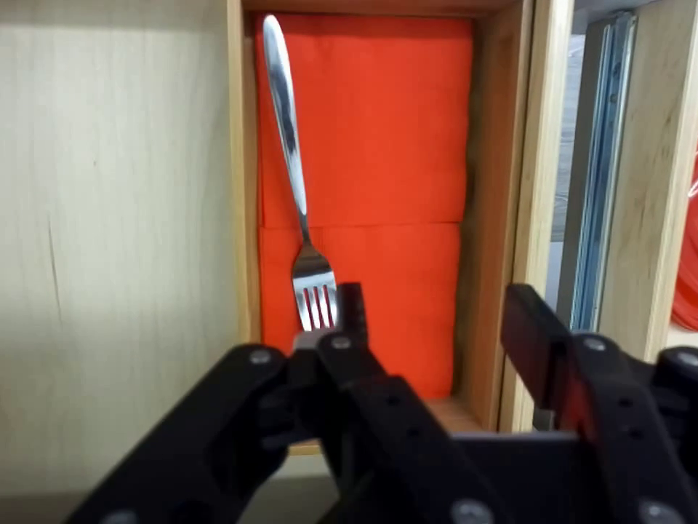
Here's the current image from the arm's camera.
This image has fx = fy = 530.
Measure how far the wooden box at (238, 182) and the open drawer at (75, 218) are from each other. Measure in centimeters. ~12.2 centimetres
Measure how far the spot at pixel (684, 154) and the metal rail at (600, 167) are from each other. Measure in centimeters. ~5.5 centimetres
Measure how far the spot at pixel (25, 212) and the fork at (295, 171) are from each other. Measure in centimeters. ~16.6 centimetres
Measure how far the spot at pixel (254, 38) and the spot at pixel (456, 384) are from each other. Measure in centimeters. ~25.4 centimetres
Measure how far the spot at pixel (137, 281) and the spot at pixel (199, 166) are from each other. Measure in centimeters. ~8.4 centimetres
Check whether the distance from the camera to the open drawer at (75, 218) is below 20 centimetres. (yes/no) no
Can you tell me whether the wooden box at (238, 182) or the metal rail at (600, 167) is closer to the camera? The wooden box is closer.
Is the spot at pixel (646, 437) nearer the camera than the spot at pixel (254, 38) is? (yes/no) yes
